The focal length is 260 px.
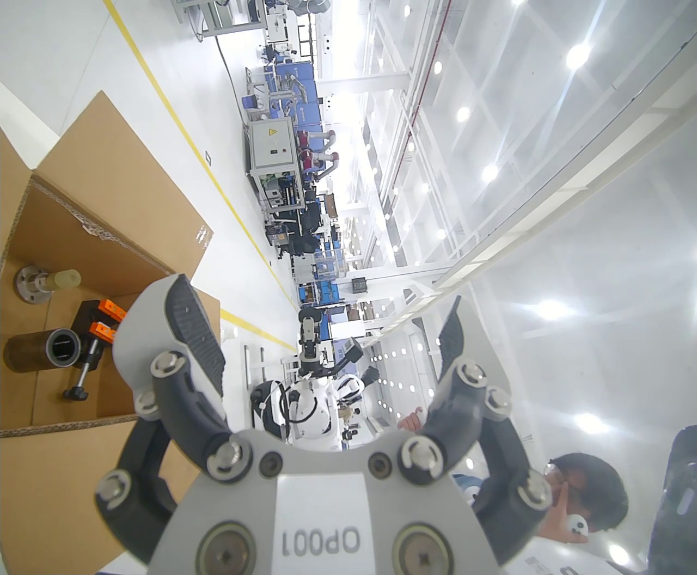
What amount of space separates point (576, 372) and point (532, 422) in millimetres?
1049

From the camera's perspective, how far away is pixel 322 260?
6.232m

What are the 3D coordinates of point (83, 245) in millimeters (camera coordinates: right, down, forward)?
(-335, -51, 332)

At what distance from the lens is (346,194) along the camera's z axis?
6597 mm

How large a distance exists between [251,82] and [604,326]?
5.935 meters

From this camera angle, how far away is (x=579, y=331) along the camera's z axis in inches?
100.67

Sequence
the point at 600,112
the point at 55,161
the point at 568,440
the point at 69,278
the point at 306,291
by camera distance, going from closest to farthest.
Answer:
1. the point at 55,161
2. the point at 69,278
3. the point at 600,112
4. the point at 568,440
5. the point at 306,291

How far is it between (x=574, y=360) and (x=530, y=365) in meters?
0.637

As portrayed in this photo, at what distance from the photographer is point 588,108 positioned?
80.70 inches

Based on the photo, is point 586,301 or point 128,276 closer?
point 128,276

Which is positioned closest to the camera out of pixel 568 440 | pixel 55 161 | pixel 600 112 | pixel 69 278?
pixel 55 161

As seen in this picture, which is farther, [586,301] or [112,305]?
[586,301]

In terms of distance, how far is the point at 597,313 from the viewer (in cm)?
234.2

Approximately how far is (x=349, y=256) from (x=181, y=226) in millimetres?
6369

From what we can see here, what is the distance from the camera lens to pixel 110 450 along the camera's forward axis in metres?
0.250

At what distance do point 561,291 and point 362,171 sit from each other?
4.918 m

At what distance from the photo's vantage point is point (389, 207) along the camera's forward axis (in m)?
6.382

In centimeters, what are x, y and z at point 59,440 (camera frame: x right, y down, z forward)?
(-23.8, 13.7, 20.5)

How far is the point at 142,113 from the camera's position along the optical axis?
164.1cm

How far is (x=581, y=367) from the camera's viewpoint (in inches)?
100.27

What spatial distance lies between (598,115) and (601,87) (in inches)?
8.66

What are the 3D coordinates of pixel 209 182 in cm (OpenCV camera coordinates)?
(-123.2, -102.5, 258.8)

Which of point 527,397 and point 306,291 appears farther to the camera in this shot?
point 306,291
